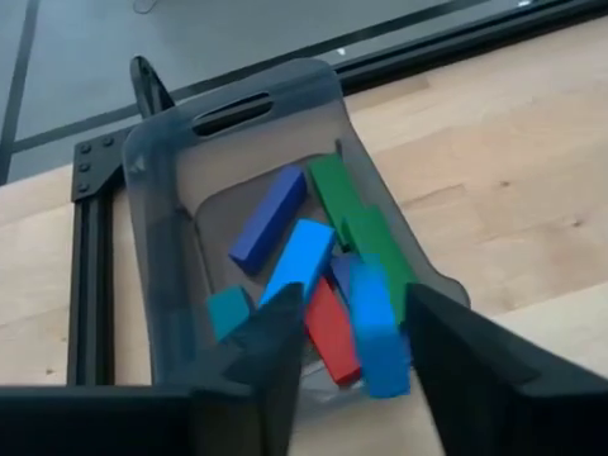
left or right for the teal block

Left

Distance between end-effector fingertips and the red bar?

12.5cm

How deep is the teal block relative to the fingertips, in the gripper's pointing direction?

12.8cm

